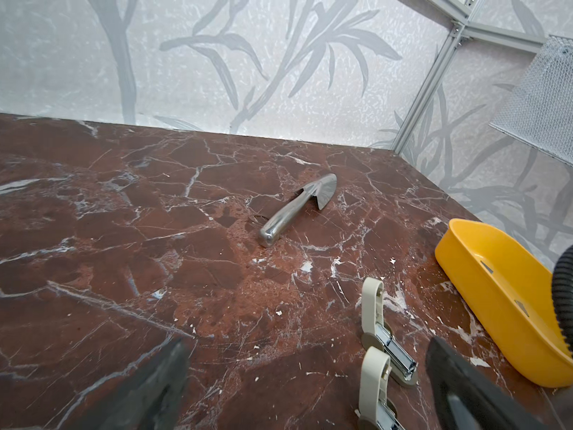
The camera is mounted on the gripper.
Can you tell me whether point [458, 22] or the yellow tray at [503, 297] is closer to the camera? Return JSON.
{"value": "yellow tray at [503, 297]"}

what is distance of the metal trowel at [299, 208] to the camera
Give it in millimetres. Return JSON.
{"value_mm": 377}

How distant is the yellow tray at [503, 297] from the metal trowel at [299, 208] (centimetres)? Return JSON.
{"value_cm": 29.9}

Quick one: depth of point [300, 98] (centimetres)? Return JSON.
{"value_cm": 62.5}

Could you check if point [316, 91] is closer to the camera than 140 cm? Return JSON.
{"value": true}

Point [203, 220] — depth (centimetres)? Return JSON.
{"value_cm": 34.4}

